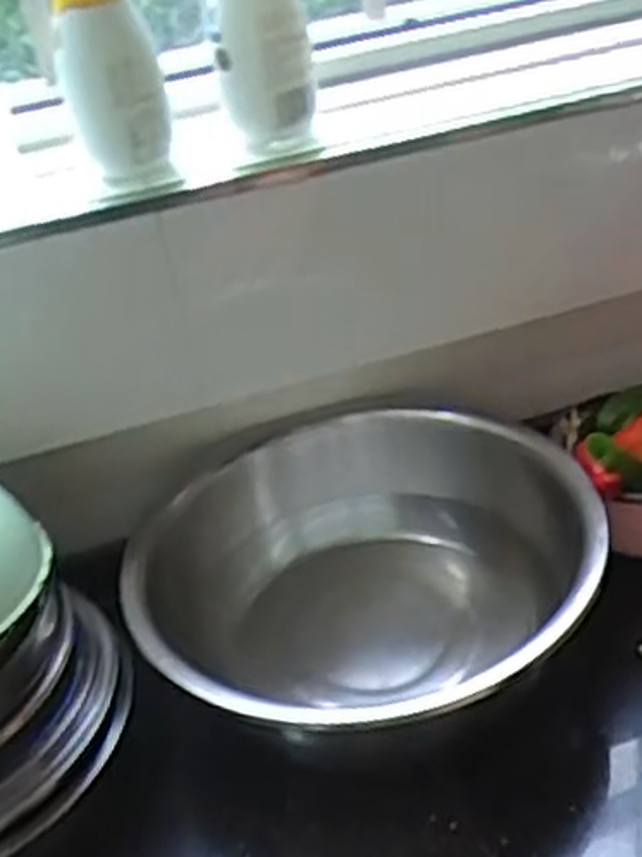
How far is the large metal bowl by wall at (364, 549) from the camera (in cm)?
68.1
